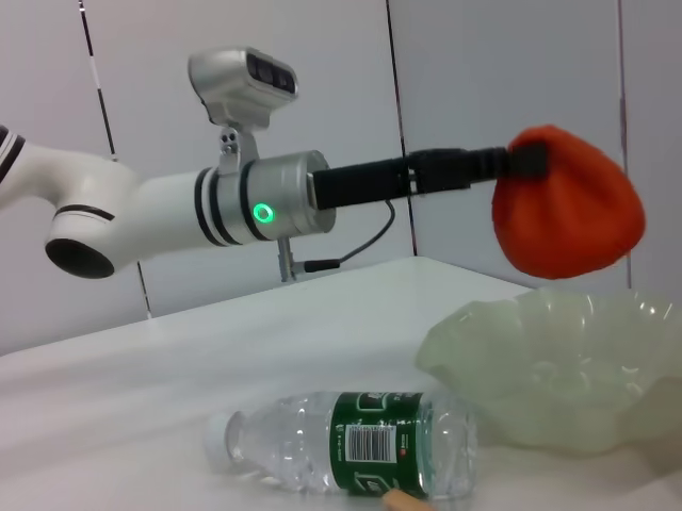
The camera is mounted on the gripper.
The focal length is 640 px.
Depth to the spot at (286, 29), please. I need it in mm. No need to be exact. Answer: 866 mm
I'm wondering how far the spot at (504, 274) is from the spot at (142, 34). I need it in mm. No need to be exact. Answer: 539 mm
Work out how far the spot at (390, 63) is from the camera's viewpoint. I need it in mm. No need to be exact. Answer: 931 mm
